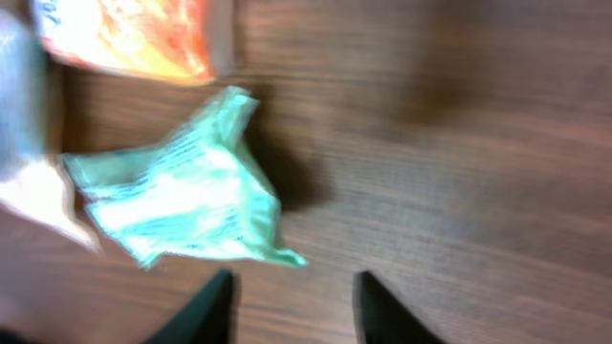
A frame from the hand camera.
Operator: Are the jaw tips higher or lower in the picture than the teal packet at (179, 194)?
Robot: lower
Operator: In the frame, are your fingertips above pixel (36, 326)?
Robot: yes
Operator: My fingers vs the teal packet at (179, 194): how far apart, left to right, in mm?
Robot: 53 left
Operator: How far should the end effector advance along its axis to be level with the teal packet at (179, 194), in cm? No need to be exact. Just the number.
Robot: 4
